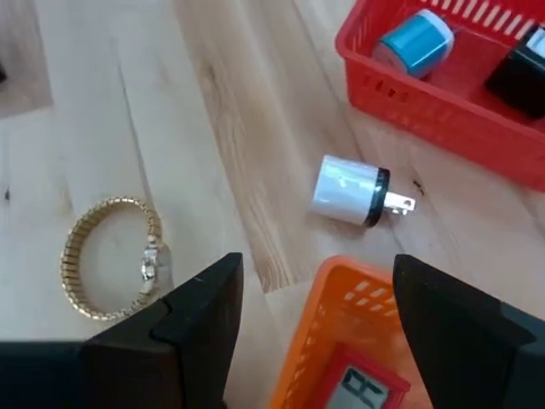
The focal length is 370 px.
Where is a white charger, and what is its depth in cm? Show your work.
Location: (353, 190)
Edges: (316, 182), (413, 208)
Apparent size = sqrt((413 - 316)**2 + (208 - 182)**2) = 100 px
Real size ~ 5.2 cm
Distance from the camera = focal length * real size / apparent size = 370 * 5.2 / 100 = 19.2 cm
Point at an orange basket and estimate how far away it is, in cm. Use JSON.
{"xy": [346, 334], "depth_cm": 18.6}
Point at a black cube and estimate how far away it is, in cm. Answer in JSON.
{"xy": [541, 69], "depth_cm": 19.3}
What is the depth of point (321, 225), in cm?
20.3
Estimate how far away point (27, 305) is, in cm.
19.0
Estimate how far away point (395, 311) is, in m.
0.17
